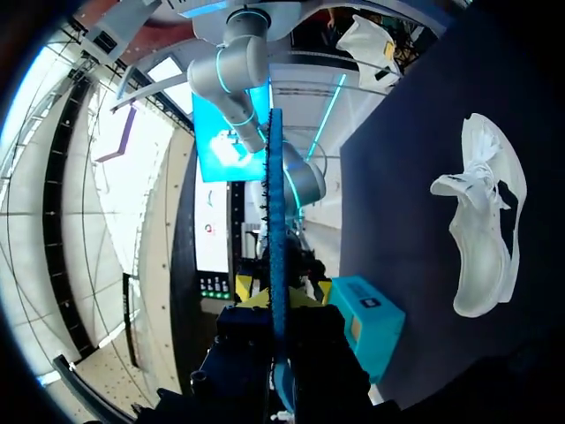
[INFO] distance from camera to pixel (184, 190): 5.60 m
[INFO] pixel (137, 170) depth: 3.76 m
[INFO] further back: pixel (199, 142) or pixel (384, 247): Pixel (199, 142)
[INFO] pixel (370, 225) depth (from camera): 0.65 m
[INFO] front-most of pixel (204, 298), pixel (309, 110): Pixel (309, 110)
